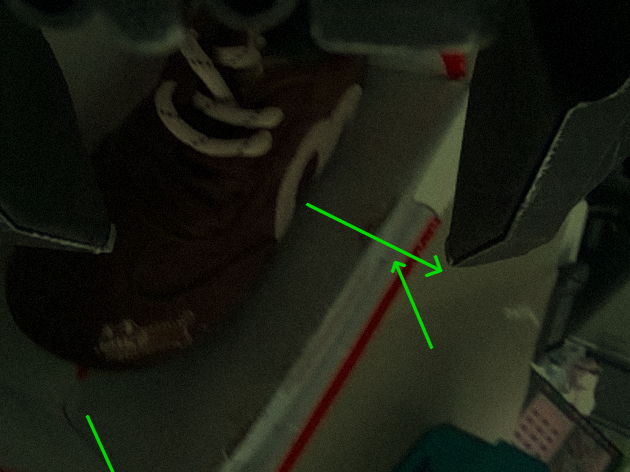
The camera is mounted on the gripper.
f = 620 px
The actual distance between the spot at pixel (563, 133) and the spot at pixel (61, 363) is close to 164 millimeters.
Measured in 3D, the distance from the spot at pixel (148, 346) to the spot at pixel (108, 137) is 57 millimeters.
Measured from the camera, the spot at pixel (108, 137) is 166 millimeters away.
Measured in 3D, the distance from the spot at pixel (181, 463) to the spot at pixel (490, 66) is 139 millimeters.
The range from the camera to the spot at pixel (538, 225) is 76 millimeters.
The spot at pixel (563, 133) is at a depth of 61 millimeters.
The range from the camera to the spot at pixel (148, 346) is 167 millimeters.
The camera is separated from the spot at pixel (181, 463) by 170 millimeters.
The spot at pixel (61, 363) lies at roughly 182 millimeters from the camera.
